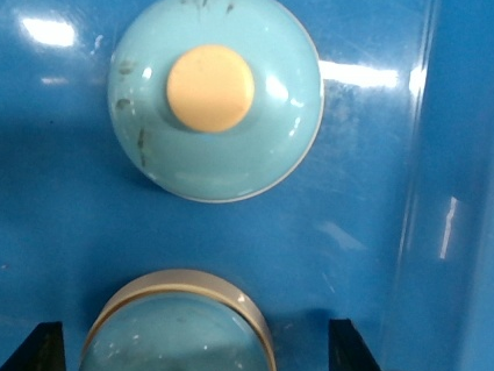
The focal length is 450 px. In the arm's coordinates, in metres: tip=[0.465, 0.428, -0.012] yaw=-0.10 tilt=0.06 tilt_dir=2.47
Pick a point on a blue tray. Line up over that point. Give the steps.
Blue tray: at (5, 214)
Spot straight below the gripper: (196, 328)
Error right in the picture ≈ -0.064 m
Error up in the picture ≈ 0.045 m
Picture right, in the arm's axes = (cos(yaw), sin(yaw)) = (cos(-0.10), sin(-0.10)) = (0.995, -0.100)
Picture up, in the arm's axes = (-sin(yaw), cos(yaw)) = (0.100, 0.995)
Move = error right · picture right + error up · picture up = -0.064 · (0.995, -0.100) + 0.045 · (0.100, 0.995) = (-0.059, 0.051) m
Goal = tip + move = (0.465, 0.428) + (-0.059, 0.051) = (0.406, 0.479) m
Length of the move = √((-0.059)² + 0.051²) = 0.078 m
Lined up already (within 0.02 m)? 0.078 ≥ 0.02, so no
